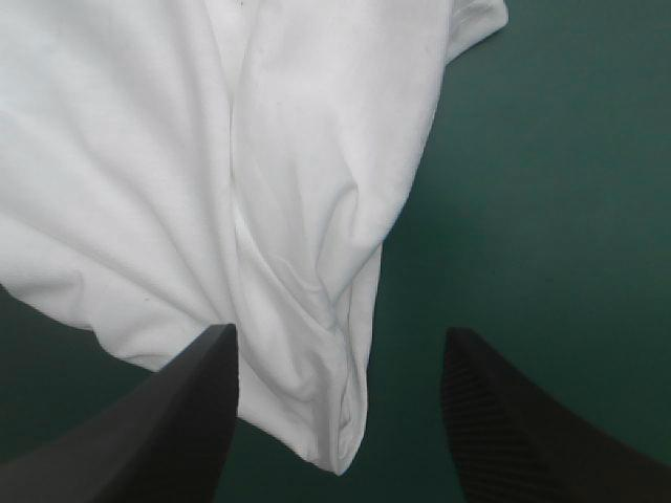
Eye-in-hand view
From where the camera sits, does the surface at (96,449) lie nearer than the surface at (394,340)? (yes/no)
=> yes
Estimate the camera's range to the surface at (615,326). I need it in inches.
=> 9.5
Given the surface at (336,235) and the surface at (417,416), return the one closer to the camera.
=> surface at (336,235)
